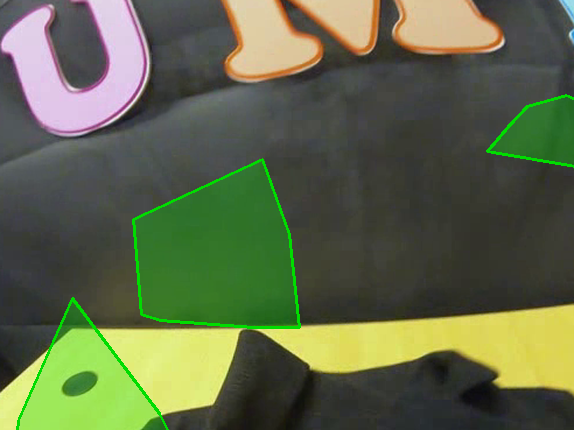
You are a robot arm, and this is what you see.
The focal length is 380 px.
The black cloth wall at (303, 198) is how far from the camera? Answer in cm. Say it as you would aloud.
Forty-seven centimetres.
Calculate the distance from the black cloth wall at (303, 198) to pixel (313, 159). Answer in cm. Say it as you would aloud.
Six centimetres.
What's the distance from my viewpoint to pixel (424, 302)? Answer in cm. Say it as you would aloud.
Forty-eight centimetres.
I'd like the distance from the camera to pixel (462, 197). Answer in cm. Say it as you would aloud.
Forty-four centimetres.
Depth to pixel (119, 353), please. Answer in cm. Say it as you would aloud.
Forty-three centimetres.
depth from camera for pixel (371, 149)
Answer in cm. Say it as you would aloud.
Forty-three centimetres.
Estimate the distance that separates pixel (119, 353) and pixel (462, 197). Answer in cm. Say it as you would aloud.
Forty-nine centimetres.
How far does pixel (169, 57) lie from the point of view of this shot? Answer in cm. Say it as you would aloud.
Forty-two centimetres.
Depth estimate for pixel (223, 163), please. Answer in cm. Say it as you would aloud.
Forty-six centimetres.
